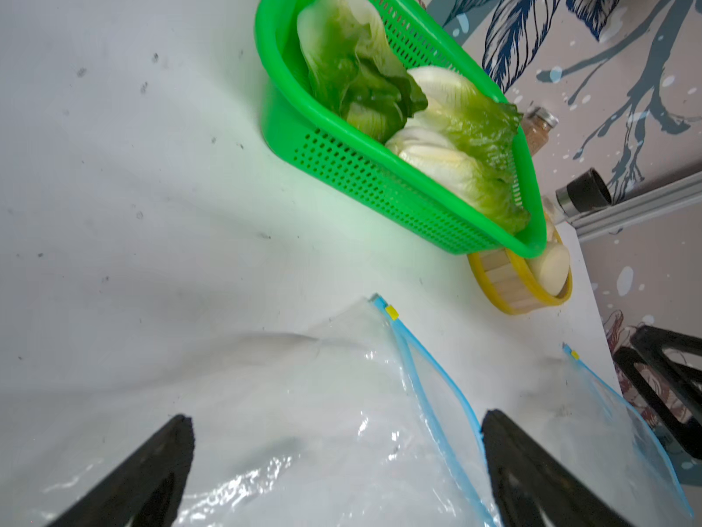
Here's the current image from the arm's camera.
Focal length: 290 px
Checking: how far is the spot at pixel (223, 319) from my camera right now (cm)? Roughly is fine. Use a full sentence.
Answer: In this image, the depth of the spot at pixel (223, 319) is roughly 22 centimeters.
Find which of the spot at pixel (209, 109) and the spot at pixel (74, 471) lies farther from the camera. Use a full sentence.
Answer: As for the spot at pixel (209, 109) and the spot at pixel (74, 471), the farther away is the spot at pixel (209, 109).
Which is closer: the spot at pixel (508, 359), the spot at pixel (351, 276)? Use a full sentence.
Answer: Looking at the spot at pixel (508, 359) and the spot at pixel (351, 276), what sits nearer the lens is the spot at pixel (351, 276).
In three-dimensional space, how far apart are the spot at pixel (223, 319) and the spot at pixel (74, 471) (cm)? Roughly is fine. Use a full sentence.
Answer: The segment joining the spot at pixel (223, 319) and the spot at pixel (74, 471) has a length of 11 centimeters.
